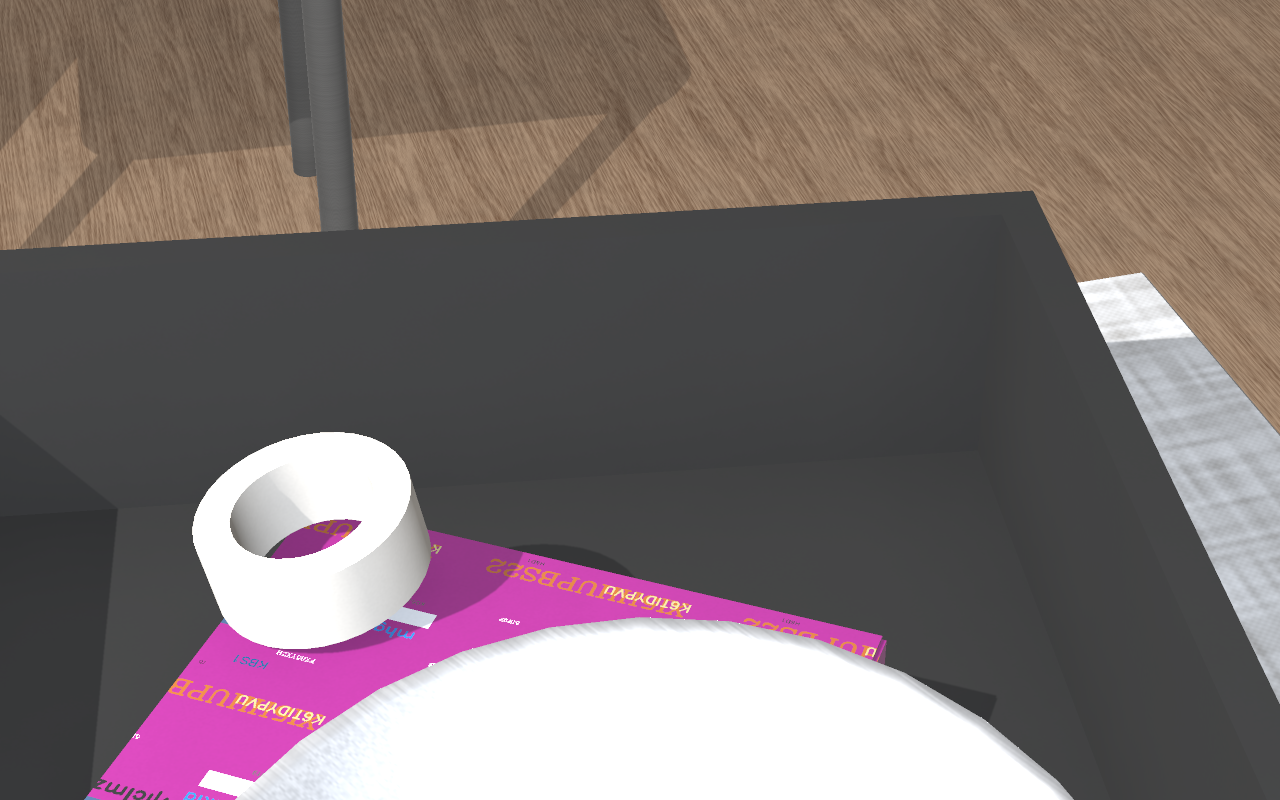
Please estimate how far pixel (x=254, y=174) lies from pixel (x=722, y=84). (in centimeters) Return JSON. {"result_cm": 46}
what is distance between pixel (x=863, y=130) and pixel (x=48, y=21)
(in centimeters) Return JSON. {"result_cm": 83}
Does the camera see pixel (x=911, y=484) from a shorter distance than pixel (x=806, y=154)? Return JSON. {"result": true}
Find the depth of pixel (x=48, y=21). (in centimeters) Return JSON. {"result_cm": 246}
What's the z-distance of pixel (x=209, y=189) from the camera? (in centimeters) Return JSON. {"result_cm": 219}
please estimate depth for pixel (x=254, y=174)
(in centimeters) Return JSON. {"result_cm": 221}
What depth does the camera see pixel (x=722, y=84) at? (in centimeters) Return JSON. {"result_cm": 235}
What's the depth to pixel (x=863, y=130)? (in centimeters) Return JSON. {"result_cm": 228}
